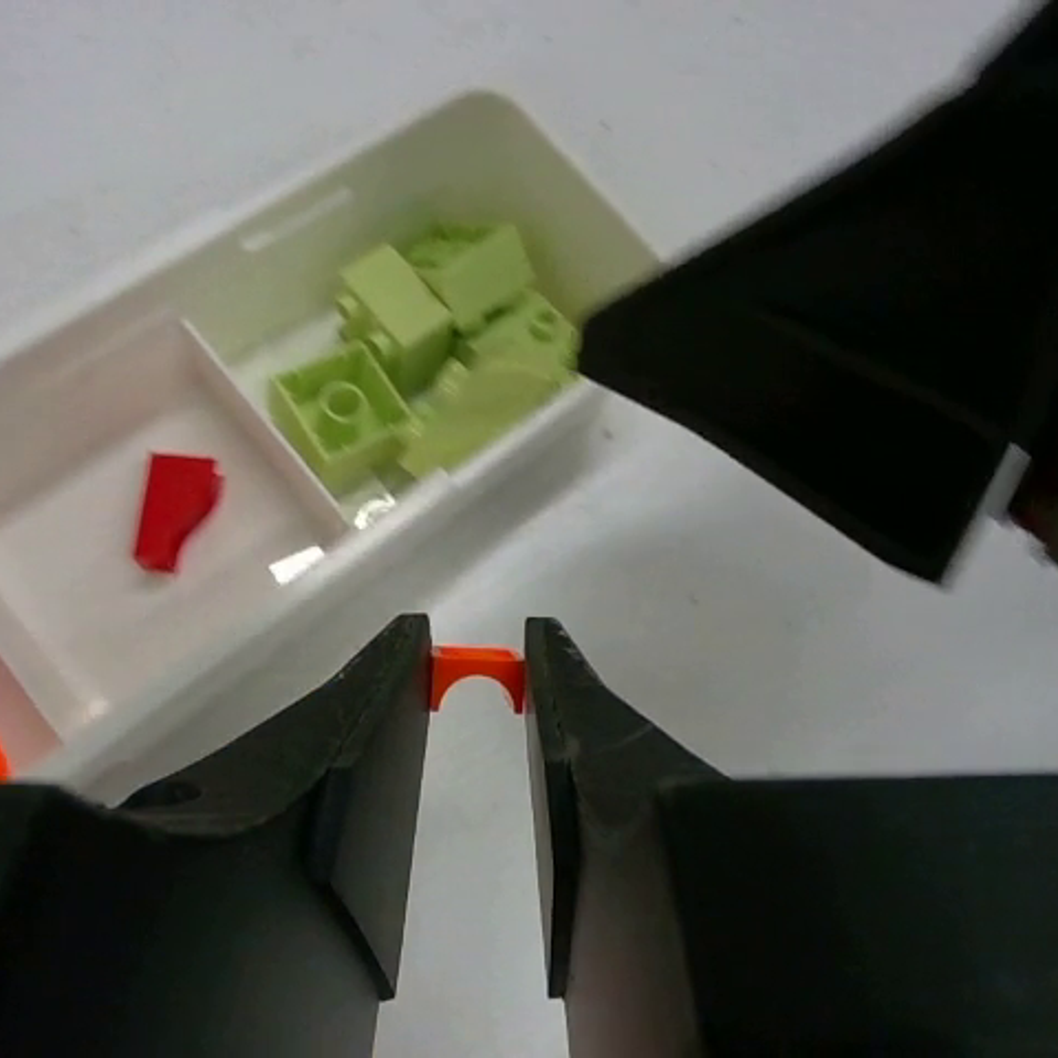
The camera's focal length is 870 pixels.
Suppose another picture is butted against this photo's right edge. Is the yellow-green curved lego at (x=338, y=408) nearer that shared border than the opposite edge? no
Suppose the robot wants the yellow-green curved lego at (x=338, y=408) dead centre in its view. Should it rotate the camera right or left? left
